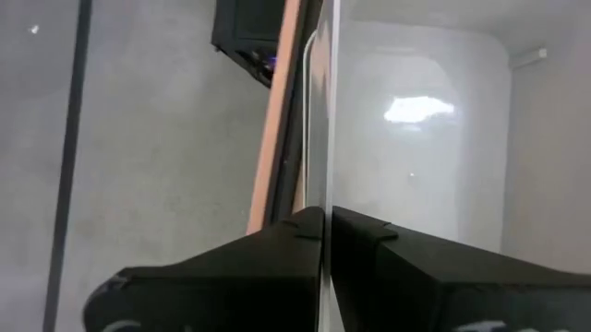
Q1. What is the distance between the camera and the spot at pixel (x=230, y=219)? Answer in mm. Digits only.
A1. 1061

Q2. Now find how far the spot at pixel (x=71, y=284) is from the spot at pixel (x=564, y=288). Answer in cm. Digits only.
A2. 154.9

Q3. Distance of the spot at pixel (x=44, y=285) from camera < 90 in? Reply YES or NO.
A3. YES

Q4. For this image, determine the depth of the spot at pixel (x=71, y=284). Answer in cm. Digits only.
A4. 118.3

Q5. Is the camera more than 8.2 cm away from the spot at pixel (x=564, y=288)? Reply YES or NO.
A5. NO

